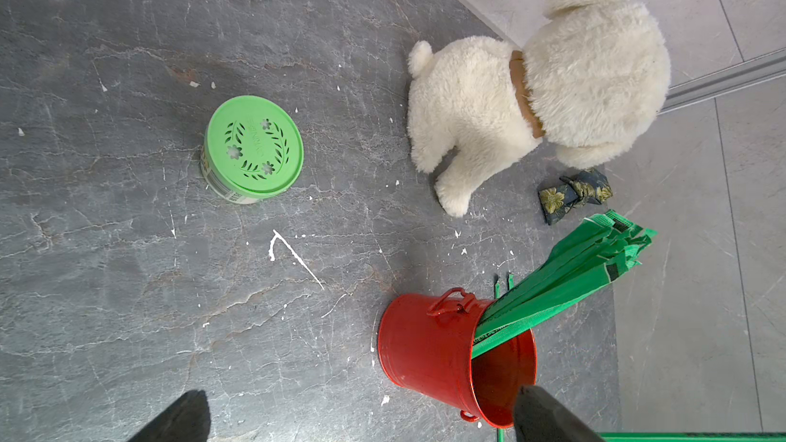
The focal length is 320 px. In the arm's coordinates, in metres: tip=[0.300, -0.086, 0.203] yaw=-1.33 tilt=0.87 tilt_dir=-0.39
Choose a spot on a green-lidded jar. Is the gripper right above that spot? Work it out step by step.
Green-lidded jar: pixel (253, 144)
Where the gripper would land: (223, 341)
Gap right in the picture ≈ -0.002 m
Gap up in the picture ≈ 0.129 m
Picture right, in the arm's axes = (cos(yaw), sin(yaw)) = (cos(-1.33), sin(-1.33)) = (0.238, -0.971)
Picture up, in the arm's axes = (-sin(yaw), cos(yaw)) = (0.971, 0.238)
Move = gap right × picture right + gap up × picture up = -0.002 × (0.238, -0.971) + 0.129 × (0.971, 0.238) = (0.125, 0.033) m
New position = tip + move = (0.300, -0.086) + (0.125, 0.033) = (0.425, -0.053) m
Length of the move = √(0.125² + 0.033²) = 0.129 m
Lined up (within 0.02 m)? 0.129 ≥ 0.02, so no
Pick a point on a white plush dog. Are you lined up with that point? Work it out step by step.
White plush dog: pixel (592, 76)
Where the gripper would land: (223, 341)
Gap right in the picture ≈ 0.231 m
Gap up in the picture ≈ 0.197 m
Picture right, in the arm's axes = (cos(yaw), sin(yaw)) = (cos(-1.33), sin(-1.33)) = (0.238, -0.971)
Picture up, in the arm's axes = (-sin(yaw), cos(yaw)) = (0.971, 0.238)
Move = gap right × picture right + gap up × picture up = 0.231 × (0.238, -0.971) + 0.197 × (0.971, 0.238) = (0.246, -0.177) m
New position = tip + move = (0.300, -0.086) + (0.246, -0.177) = (0.546, -0.263) m
Length of the move = √(0.246² + (-0.177)²) = 0.303 m
Lined up (within 0.02 m)? 0.303 ≥ 0.02, so no
